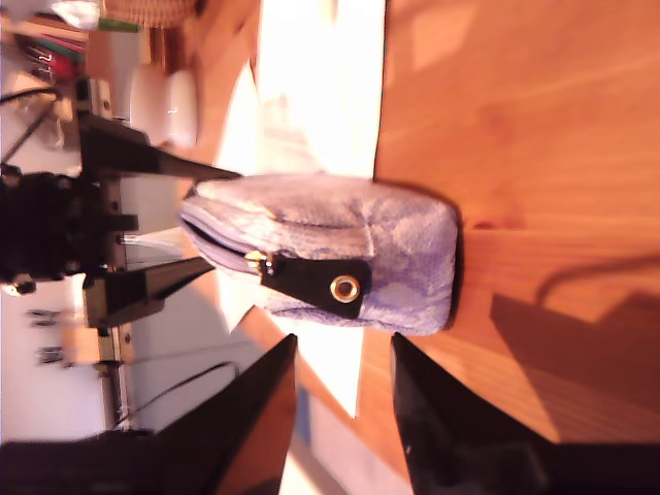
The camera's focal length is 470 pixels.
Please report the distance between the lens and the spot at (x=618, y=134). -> 13.1 cm
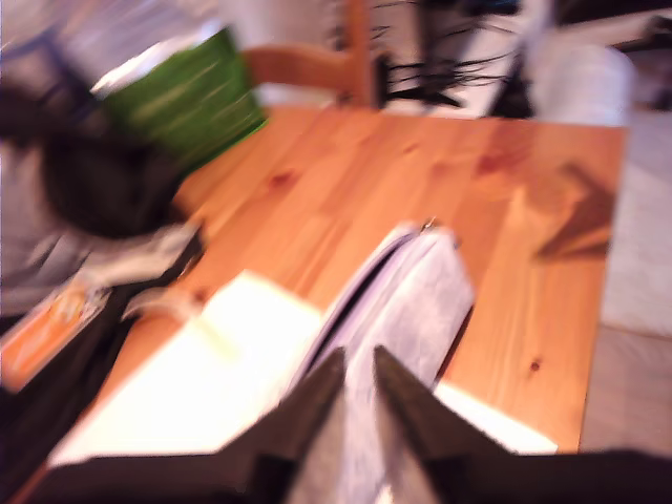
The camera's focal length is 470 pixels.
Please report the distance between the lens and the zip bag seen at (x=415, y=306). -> 30.4 cm
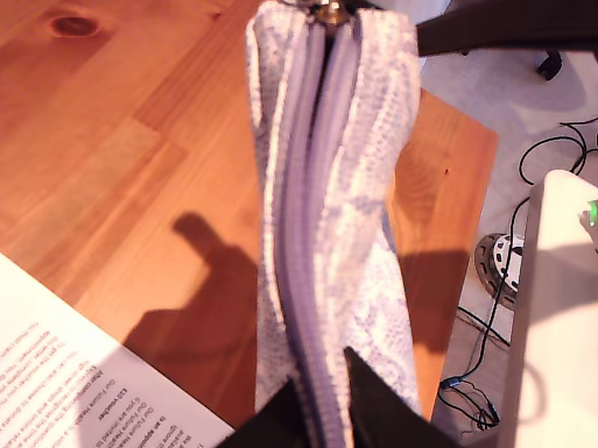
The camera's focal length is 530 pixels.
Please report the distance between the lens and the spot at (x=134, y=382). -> 29.0 cm
